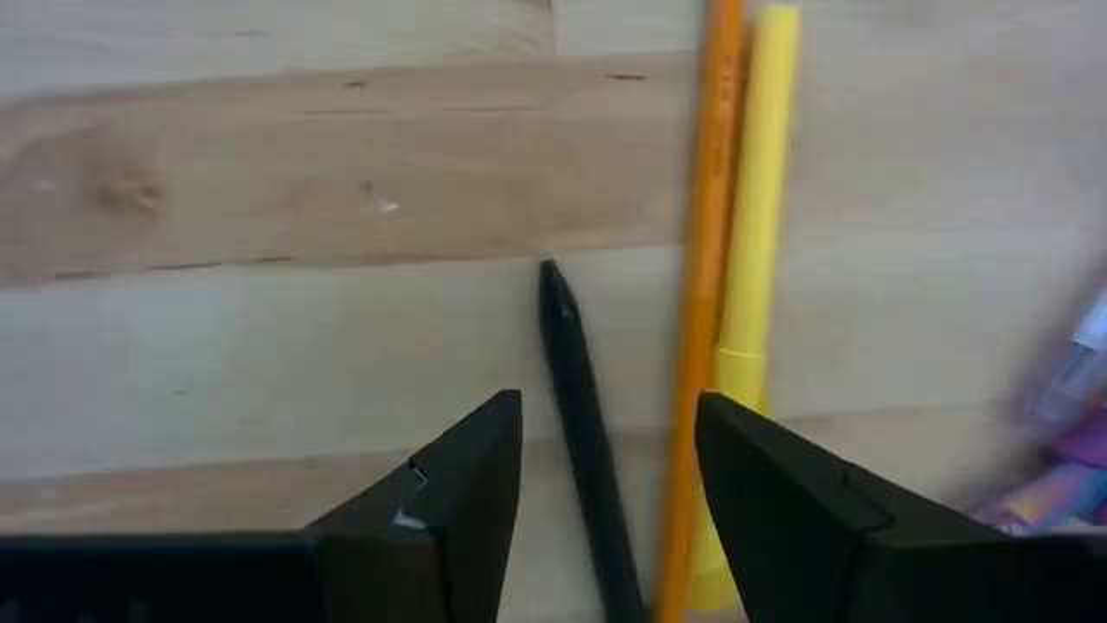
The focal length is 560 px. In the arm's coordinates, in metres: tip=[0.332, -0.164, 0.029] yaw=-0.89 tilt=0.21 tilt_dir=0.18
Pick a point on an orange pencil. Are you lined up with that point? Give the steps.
Orange pencil: pixel (720, 89)
Going straight down, the gripper lands at: (595, 389)
Gap right in the image ≈ 0.027 m
Gap up in the image ≈ 0.065 m
Image right, in the arm's axes = (cos(yaw), sin(yaw)) = (cos(-0.89), sin(-0.89)) = (0.629, -0.777)
Image up, in the arm's axes = (-sin(yaw), cos(yaw)) = (0.777, 0.629)
Move = gap right × image right + gap up × image up = 0.027 × (0.629, -0.777) + 0.065 × (0.777, 0.629) = (0.067, 0.020) m
Target = tip + move = (0.332, -0.164) + (0.067, 0.020) = (0.399, -0.144) m
Distance to move = √(0.067² + 0.020²) = 0.070 m
Lined up (within 0.02 m)? 0.070 ≥ 0.02, so no
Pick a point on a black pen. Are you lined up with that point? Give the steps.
Black pen: pixel (559, 314)
Going straight down, the gripper lands at: (595, 389)
Gap right in the image ≈ -0.008 m
Gap up in the image ≈ 0.018 m
Image right, in the arm's axes = (cos(yaw), sin(yaw)) = (cos(-0.89), sin(-0.89)) = (0.629, -0.777)
Image up, in the arm's axes = (-sin(yaw), cos(yaw)) = (0.777, 0.629)
Move = gap right × image right + gap up × image up = -0.008 × (0.629, -0.777) + 0.018 × (0.777, 0.629) = (0.009, 0.018) m
Target = tip + move = (0.332, -0.164) + (0.009, 0.018) = (0.341, -0.146) m
Distance to move = √(0.009² + 0.018²) = 0.02012 m
Lined up (within 0.02 m)? 0.02012 ≥ 0.02, so no
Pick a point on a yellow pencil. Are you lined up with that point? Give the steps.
Yellow pencil: pixel (763, 156)
Going straight down, the gripper lands at: (595, 389)
Gap right in the image ≈ 0.036 m
Gap up in the image ≈ 0.051 m
Image right, in the arm's axes = (cos(yaw), sin(yaw)) = (cos(-0.89), sin(-0.89)) = (0.629, -0.777)
Image up, in the arm's axes = (-sin(yaw), cos(yaw)) = (0.777, 0.629)
Move = gap right × image right + gap up × image up = 0.036 × (0.629, -0.777) + 0.051 × (0.777, 0.629) = (0.062, 0.004) m
Target = tip + move = (0.332, -0.164) + (0.062, 0.004) = (0.394, -0.160) m
Distance to move = √(0.062² + 0.004²) = 0.062 m
Lined up (within 0.02 m)? 0.062 ≥ 0.02, so no
